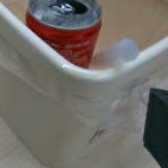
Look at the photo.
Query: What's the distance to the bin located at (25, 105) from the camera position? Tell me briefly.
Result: 8.8 inches, roughly.
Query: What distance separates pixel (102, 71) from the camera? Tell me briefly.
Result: Looks like 6.3 inches.
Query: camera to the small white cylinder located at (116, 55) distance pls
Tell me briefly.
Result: That's 5.7 inches.
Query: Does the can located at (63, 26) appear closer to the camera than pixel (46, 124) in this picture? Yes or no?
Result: yes
